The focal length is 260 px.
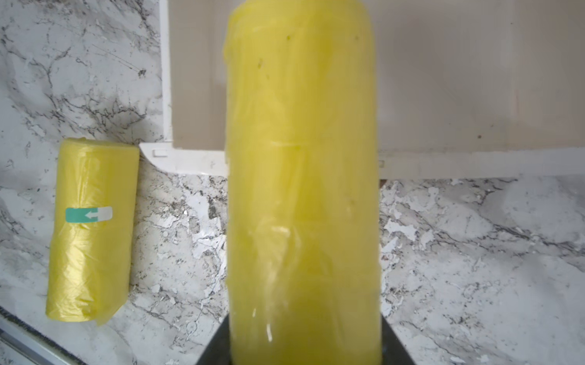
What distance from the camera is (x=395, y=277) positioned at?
225 mm

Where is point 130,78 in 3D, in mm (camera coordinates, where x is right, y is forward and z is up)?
(-140, 224, 84)

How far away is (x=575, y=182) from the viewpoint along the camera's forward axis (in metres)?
0.205

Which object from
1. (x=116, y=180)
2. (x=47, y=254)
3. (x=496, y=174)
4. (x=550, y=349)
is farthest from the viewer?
(x=47, y=254)

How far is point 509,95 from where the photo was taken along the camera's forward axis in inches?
7.95

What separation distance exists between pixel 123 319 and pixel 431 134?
316 mm

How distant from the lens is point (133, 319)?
24.9 centimetres

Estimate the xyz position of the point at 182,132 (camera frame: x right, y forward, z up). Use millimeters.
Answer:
(-65, 153, 28)

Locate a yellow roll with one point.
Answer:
(301,161)

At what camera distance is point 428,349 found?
0.751 ft

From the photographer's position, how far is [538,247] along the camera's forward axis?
213 mm

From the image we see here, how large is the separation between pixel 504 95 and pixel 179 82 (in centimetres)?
24.1

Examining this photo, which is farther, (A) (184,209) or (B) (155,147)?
(A) (184,209)

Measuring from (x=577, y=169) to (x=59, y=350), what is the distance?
0.423 meters

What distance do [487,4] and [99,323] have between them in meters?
0.381

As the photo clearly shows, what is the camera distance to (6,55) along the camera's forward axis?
0.231 metres

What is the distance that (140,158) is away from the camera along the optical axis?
0.759 ft

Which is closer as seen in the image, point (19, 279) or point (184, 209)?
point (184, 209)
